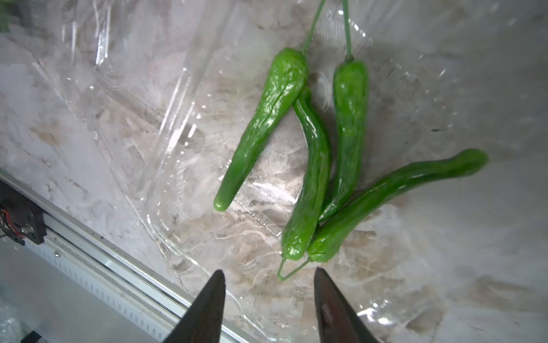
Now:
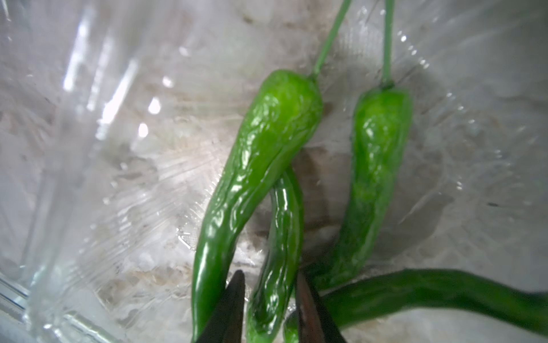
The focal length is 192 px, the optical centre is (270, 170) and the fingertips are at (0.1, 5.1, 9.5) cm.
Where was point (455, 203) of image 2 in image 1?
[409, 133]
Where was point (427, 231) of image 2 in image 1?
[393, 156]
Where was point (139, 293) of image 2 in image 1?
[190, 238]
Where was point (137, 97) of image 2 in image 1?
[198, 85]
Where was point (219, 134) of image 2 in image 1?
[245, 105]
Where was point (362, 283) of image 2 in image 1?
[356, 197]
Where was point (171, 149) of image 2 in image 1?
[214, 120]
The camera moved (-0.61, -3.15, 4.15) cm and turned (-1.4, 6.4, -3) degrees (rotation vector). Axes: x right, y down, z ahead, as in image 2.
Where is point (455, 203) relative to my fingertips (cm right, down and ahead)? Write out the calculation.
In image 1: (409, 133)
Lens distortion: small
With the camera's turn undone = (409, 133) rotated by (1.4, -6.4, 3) degrees = (381, 137)
Disparity in x = 381 - 455 = -74 px
Pixels from centre = 381 - 270 = 111 px
Depth = (focal length * move right - pixels from centre * move ahead) / disparity = (192 * (-0.61) - 111 * 4.15) / (-74) = (-117.12 - 460.65) / (-74) = -577.77 / (-74) = 7.8 cm
Right of the camera = (x - centre x) * depth / focal length = (455 - 270) * 7.8 / 192 = 7.5 cm
Down from the camera = (y - centre y) * depth / focal length = (203 - 170) * 7.8 / 192 = 1.3 cm
From the fingertips = (right, down, depth) - fingertips = (7.5, 1.3, 7.8) - (0.1, 5.1, 9.5) = (7.4, -3.8, -1.7) cm
Between the fingers? no
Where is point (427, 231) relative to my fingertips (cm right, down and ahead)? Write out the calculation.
In image 1: (393, 156)
Lens distortion: small, but non-square pixels can throw off triangulation
Estimated depth ~ 8.3 cm
Right of the camera = (x - centre x) * depth / focal length = (427 - 270) * 8.3 / 192 = 6.8 cm
Down from the camera = (y - centre y) * depth / focal length = (231 - 170) * 8.3 / 192 = 2.6 cm
From the fingertips = (right, down, depth) - fingertips = (6.8, 2.6, 8.3) - (0.1, 5.1, 9.5) = (6.7, -2.5, -1.2) cm
Between the fingers? no
